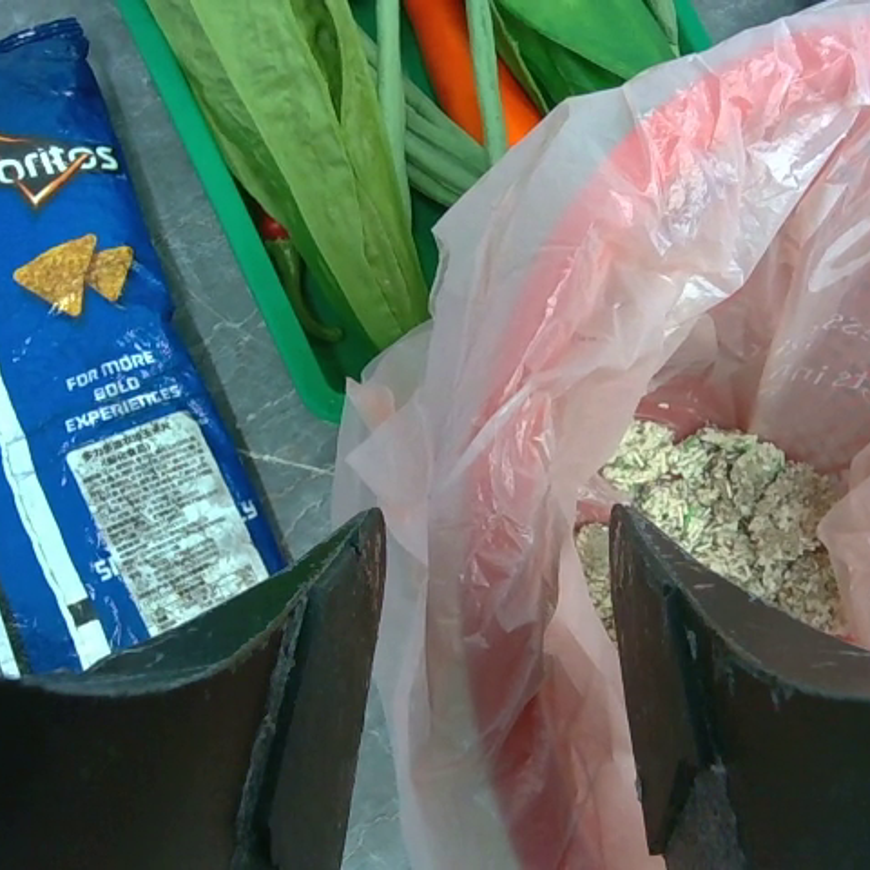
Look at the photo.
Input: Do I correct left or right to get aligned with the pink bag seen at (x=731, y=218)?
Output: Right.
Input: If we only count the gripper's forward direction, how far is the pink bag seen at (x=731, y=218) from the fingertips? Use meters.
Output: Roughly 0.059 m.
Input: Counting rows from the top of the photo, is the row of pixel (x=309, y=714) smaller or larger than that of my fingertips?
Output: Larger.
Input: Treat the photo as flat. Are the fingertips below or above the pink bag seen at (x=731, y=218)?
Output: Below.
